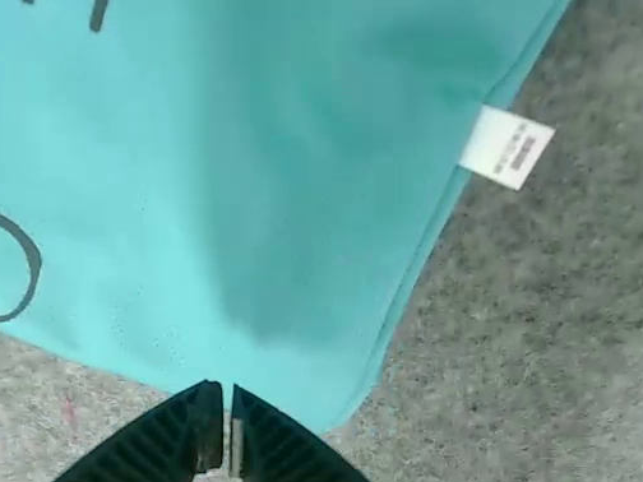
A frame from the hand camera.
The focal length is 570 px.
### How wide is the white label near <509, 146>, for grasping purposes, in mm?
It's about 17 millimeters across.

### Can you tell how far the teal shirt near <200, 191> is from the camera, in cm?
It's roughly 15.4 centimeters from the lens.

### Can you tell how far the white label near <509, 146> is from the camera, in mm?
It's 144 millimeters away.

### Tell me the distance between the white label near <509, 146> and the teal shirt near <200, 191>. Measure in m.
Around 0.079 meters.

